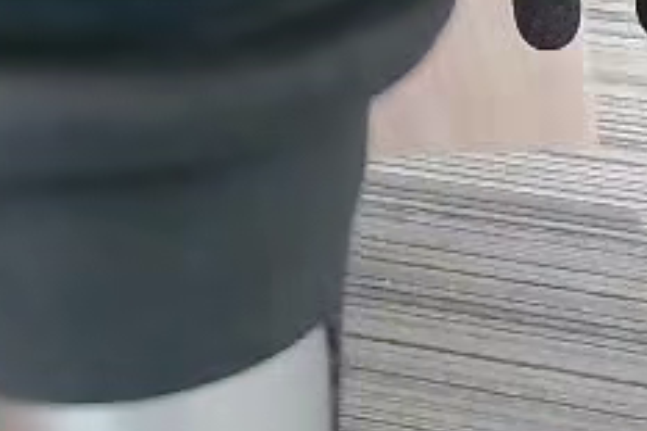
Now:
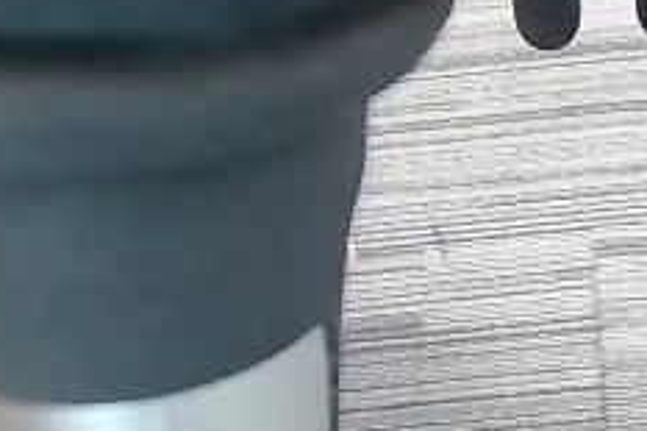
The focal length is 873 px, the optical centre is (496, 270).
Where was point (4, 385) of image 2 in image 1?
on the gripper
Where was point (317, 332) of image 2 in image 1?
on the gripper
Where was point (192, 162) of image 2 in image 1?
on the gripper
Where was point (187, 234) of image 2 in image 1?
on the gripper
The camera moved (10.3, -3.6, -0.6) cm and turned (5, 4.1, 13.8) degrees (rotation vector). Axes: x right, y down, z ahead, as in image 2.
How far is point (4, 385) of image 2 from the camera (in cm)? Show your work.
Same point in image 1: it moves with the camera, so can't triangulate
Estimated depth ≈ 5.3 cm
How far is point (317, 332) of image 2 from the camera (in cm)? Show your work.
Same point in image 1: it moves with the camera, so can't triangulate
Estimated depth ≈ 5.9 cm
